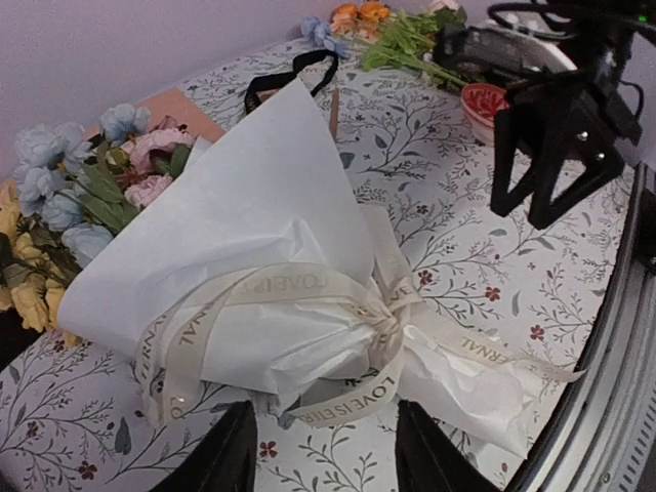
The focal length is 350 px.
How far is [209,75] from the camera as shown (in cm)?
54.9

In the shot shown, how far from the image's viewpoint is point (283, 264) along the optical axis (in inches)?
8.82

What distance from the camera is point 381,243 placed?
290mm

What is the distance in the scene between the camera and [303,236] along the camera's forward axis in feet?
0.916

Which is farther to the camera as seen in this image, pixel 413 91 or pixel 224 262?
pixel 413 91

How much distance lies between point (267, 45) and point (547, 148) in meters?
0.618

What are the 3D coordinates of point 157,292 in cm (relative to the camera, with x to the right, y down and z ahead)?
(-11.7, 3.6, 22.3)

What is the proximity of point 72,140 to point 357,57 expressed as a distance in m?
0.522

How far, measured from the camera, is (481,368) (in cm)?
22.4

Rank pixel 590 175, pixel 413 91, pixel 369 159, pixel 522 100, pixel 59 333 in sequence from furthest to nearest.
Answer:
pixel 413 91 > pixel 369 159 > pixel 59 333 > pixel 522 100 > pixel 590 175

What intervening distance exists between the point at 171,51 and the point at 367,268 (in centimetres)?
52.3

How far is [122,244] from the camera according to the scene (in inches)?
8.97

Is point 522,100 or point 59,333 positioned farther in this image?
point 59,333

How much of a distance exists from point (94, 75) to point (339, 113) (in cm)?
40.0

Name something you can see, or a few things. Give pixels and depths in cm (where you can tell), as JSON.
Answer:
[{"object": "black ribbon", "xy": [292, 77]}, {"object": "white paper", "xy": [257, 196], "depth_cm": 26.7}, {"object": "cream ribbon", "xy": [359, 401], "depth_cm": 21.8}]

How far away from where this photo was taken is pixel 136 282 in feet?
0.739

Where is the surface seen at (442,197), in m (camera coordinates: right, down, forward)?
(0.139, -0.052, 0.396)

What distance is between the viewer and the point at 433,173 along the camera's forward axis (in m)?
0.419
